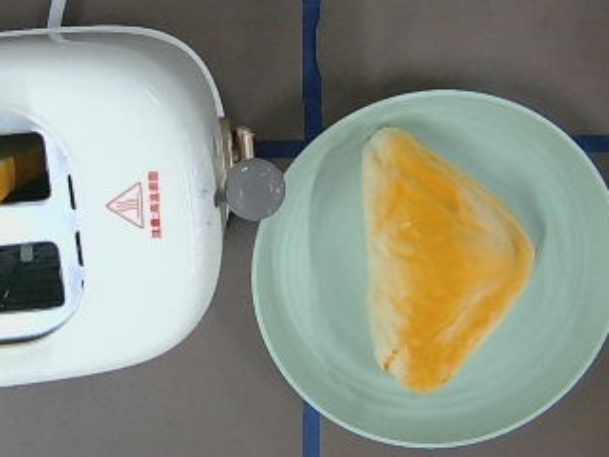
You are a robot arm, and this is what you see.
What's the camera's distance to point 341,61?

469 millimetres

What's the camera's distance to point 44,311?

335 millimetres

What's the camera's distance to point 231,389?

510 millimetres

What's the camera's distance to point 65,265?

329 millimetres

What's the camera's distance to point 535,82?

479 millimetres

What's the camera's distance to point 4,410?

504 millimetres

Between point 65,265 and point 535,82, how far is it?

278 millimetres

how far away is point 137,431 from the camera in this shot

512 millimetres

